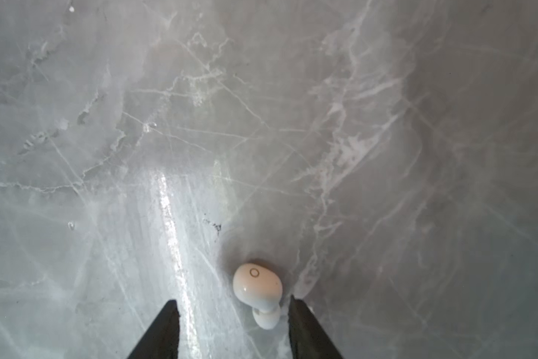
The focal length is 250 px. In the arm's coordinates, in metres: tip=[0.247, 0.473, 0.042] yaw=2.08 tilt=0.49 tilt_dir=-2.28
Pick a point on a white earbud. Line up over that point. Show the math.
White earbud: pixel (256, 282)
Where the gripper would land: (241, 300)
Error right in the image ≈ 0.006 m
Error up in the image ≈ 0.007 m
Image right, in the arm's axes = (cos(yaw), sin(yaw)) = (cos(2.08), sin(2.08)) = (-0.487, 0.873)
Image up, in the arm's axes = (-sin(yaw), cos(yaw)) = (-0.873, -0.487)
Move = error right * image right + error up * image up = 0.006 * (-0.487, 0.873) + 0.007 * (-0.873, -0.487) = (-0.009, 0.002) m
Goal = tip + move = (0.247, 0.473) + (-0.009, 0.002) = (0.238, 0.475) m
Length of the move = sqrt((-0.009)^2 + 0.002^2) = 0.009 m
Lined up already (within 0.02 m)? 0.009 < 0.02, so yes
